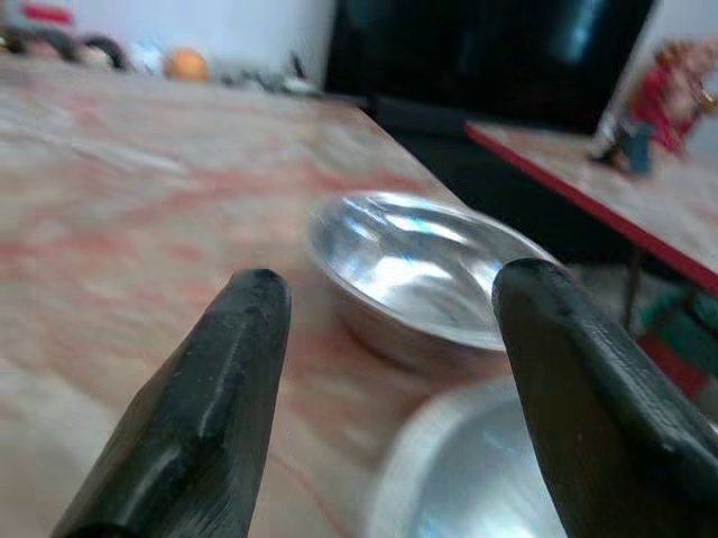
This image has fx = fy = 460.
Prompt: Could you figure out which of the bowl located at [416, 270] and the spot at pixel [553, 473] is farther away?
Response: The bowl located at [416, 270].

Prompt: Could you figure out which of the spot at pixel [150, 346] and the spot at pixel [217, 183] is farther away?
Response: The spot at pixel [217, 183].

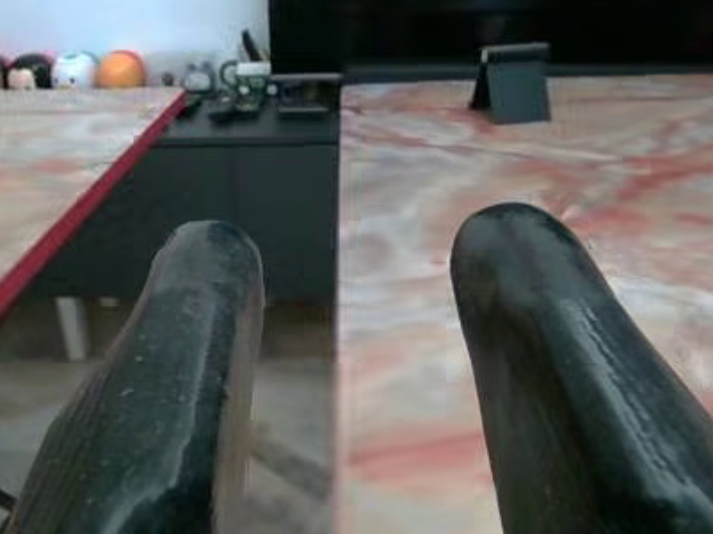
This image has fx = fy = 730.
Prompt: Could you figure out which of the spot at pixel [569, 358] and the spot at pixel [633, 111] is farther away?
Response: The spot at pixel [633, 111].

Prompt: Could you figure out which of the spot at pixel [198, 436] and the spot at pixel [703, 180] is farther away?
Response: The spot at pixel [703, 180].

